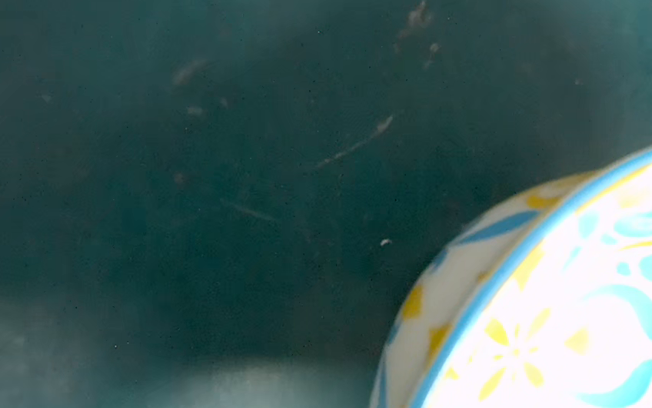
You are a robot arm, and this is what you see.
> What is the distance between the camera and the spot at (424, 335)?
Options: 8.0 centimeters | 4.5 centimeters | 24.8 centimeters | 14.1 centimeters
8.0 centimeters
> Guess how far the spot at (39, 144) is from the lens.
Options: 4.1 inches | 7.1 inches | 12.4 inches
4.1 inches
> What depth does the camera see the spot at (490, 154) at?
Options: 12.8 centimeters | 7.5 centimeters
12.8 centimeters
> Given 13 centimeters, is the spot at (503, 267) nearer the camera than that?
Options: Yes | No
Yes
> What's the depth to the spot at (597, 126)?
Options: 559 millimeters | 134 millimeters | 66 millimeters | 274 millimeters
134 millimeters
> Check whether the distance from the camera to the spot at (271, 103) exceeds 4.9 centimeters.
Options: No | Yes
Yes
